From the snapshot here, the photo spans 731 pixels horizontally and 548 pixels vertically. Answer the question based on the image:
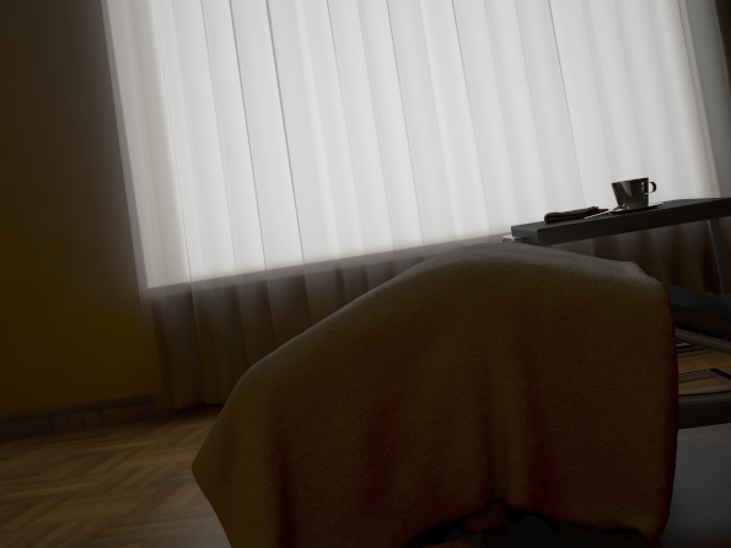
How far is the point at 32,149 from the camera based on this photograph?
4091 mm

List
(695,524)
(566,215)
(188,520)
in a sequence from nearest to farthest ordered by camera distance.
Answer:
(695,524) < (188,520) < (566,215)

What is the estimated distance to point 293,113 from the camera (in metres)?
3.81

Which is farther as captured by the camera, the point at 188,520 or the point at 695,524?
the point at 188,520

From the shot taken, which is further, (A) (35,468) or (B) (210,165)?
(B) (210,165)

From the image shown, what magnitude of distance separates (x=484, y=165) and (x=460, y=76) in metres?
0.33

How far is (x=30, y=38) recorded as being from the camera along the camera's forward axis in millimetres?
4061

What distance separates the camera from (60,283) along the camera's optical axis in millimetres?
4112

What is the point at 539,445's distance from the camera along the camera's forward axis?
1.90 m

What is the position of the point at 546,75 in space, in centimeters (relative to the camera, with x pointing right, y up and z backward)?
(62, 68, -368)

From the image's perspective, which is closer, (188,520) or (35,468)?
(188,520)

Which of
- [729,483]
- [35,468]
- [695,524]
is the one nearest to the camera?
[695,524]

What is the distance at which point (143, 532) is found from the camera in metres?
2.51

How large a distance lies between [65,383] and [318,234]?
1135mm

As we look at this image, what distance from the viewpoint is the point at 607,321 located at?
74.5 inches

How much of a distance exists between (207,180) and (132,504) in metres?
1.42

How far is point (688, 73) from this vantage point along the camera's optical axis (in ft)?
11.9

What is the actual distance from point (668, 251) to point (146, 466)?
1815mm

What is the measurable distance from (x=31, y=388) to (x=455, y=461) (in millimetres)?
2633

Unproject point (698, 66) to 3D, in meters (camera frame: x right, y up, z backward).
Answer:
(1.12, 0.69, -3.58)

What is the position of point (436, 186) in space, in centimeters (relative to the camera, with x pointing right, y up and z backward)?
(25, 31, -376)

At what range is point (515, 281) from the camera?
1922 millimetres

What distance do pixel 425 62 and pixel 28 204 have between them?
5.24 feet
